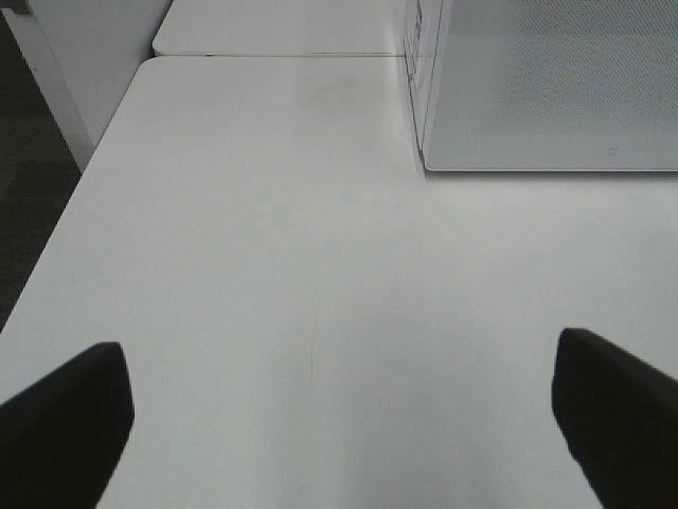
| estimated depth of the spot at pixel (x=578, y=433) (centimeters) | 11.1 |
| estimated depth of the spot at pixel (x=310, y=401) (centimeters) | 38.2 |
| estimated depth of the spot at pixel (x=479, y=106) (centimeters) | 47.6 |
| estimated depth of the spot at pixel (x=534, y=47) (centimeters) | 43.3 |
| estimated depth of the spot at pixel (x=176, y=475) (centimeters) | 34.8 |
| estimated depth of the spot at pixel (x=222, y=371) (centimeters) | 39.9 |
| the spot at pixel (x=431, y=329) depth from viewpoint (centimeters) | 42.3 |
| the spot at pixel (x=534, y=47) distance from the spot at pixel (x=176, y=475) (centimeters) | 42.0 |
